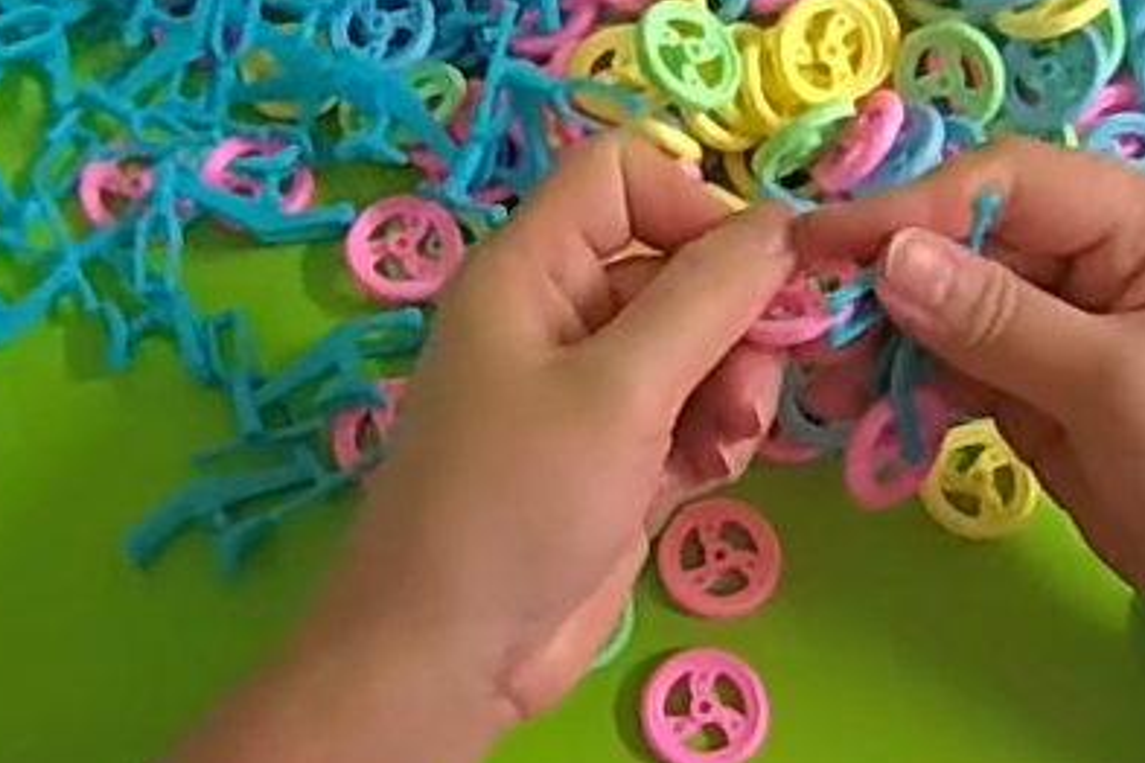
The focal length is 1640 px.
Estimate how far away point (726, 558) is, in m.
0.409
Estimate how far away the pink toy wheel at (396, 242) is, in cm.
43.1
